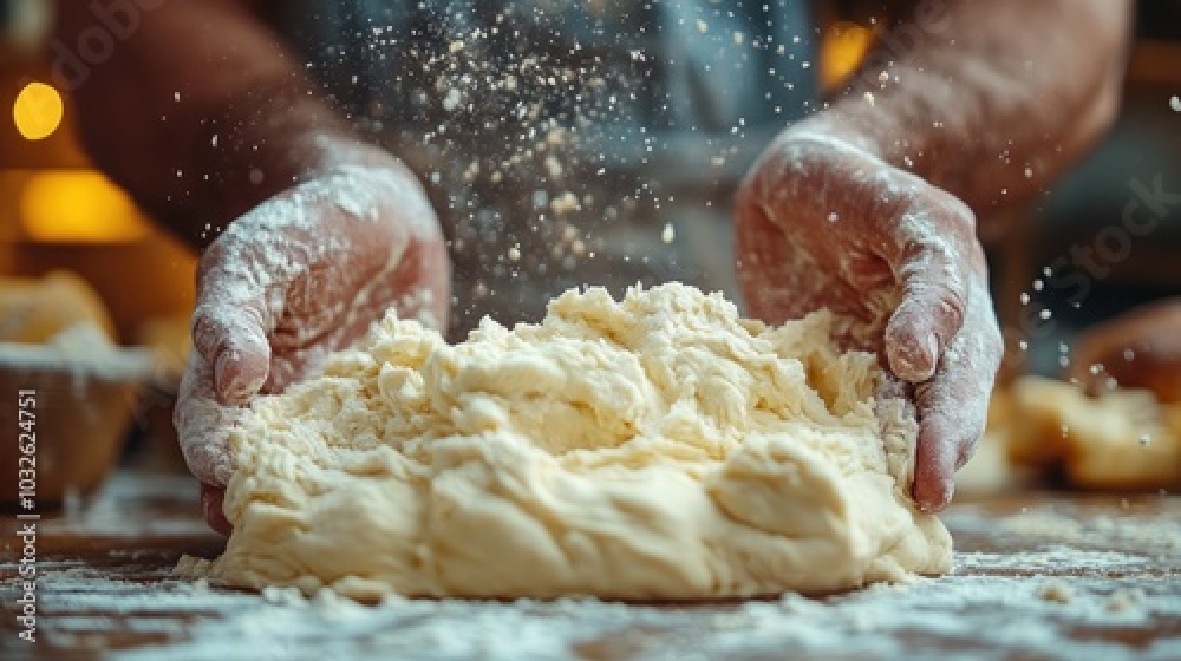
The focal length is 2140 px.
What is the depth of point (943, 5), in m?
1.314
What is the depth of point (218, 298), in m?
0.980
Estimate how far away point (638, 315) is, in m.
0.977
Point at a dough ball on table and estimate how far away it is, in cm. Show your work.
Position in the image: (584, 461)
Edge pixels: (230, 482), (910, 454)
Size in the image = √((910 - 230)² + (482 - 454)²) = 681 px
Actual size ≈ 29.0 cm
Distance from the camera = focal length × actual size / size in the image = 2140 × 29.0 / 681 = 91.1 cm
